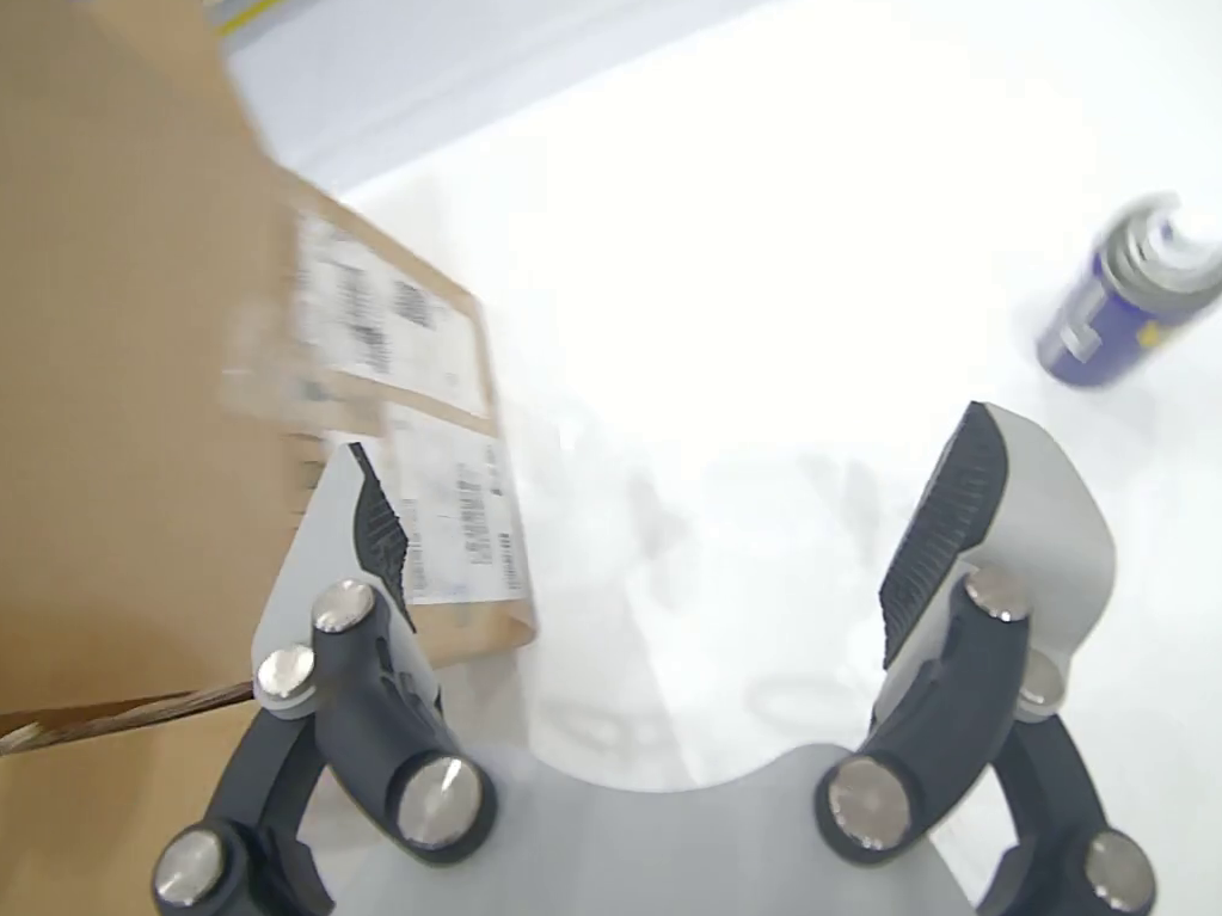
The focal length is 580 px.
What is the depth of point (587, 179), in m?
0.401
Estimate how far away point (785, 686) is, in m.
0.285
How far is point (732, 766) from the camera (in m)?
0.285
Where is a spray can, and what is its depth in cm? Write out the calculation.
Location: (1129, 305)
Endpoints: (1090, 259), (1177, 329)
Span in the image = √((1177 − 1090)² + (329 − 259)²) = 112 px
True span ≈ 3.7 cm
Depth = focal length × true span ÷ span in the image = 580 × 3.7 ÷ 112 = 19.2 cm
